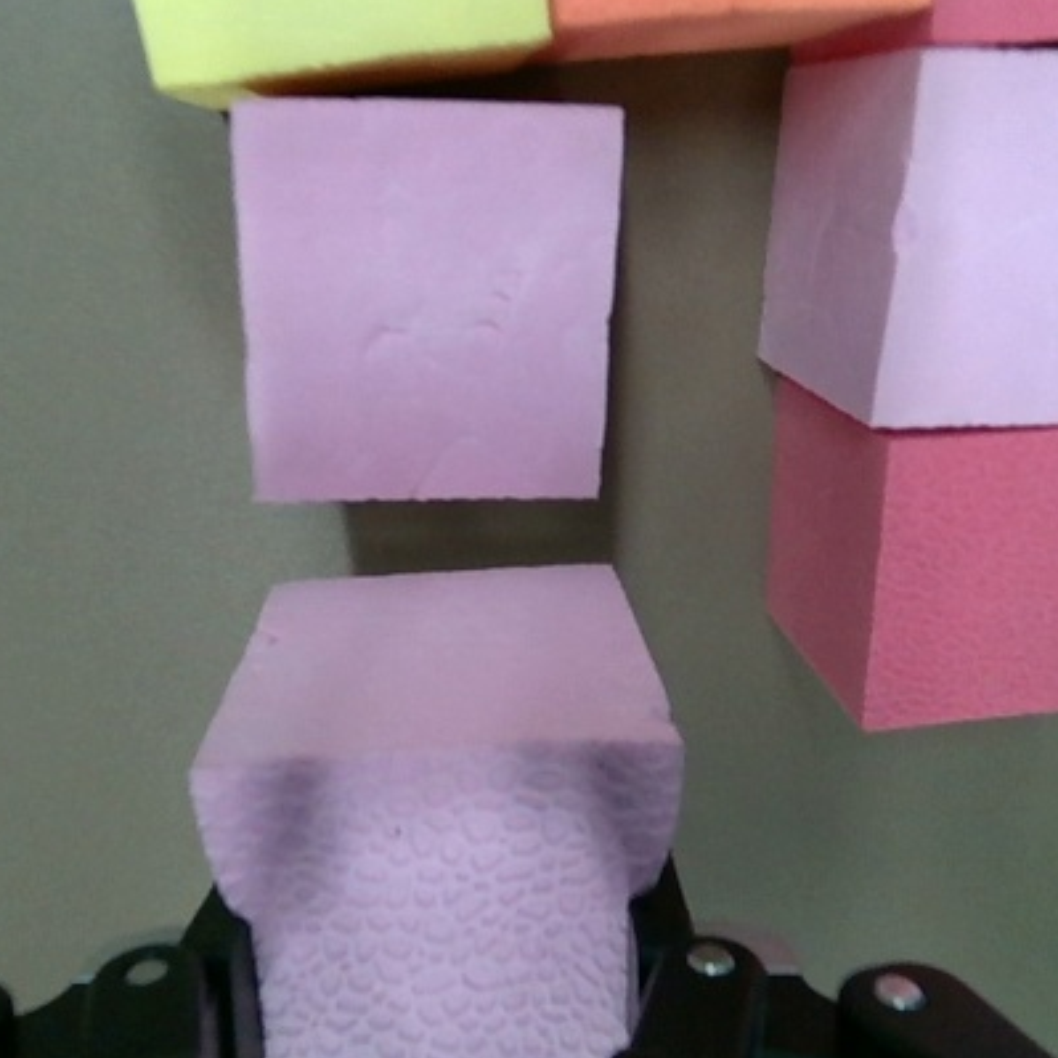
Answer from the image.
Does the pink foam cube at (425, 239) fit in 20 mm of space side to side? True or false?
False.
